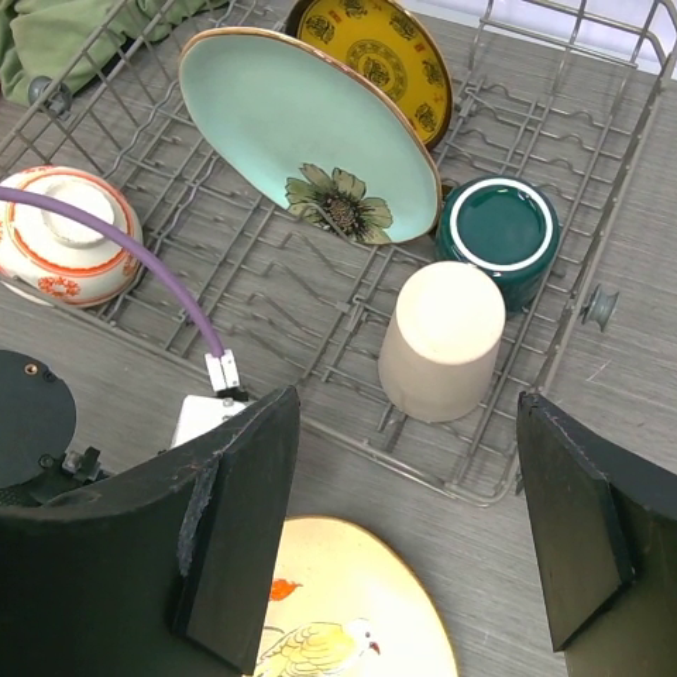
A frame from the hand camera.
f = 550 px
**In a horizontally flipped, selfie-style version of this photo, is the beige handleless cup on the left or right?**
left

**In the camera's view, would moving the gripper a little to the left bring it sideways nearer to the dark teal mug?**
no

